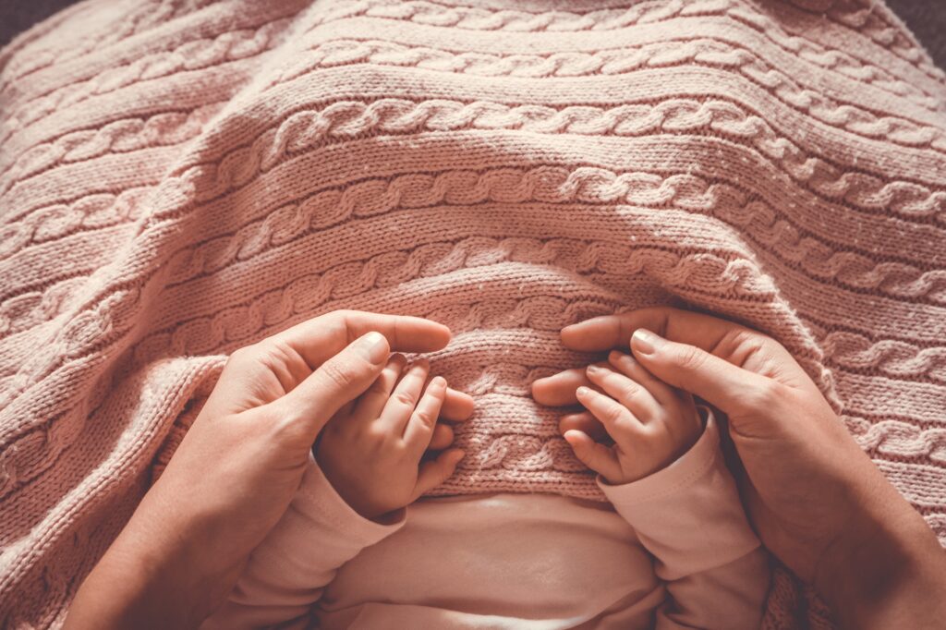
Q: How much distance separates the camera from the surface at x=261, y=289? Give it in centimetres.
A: 40
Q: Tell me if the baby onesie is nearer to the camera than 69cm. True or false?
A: true
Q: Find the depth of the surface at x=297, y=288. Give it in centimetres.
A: 40
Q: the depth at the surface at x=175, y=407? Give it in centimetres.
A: 38
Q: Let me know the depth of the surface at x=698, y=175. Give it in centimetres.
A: 39
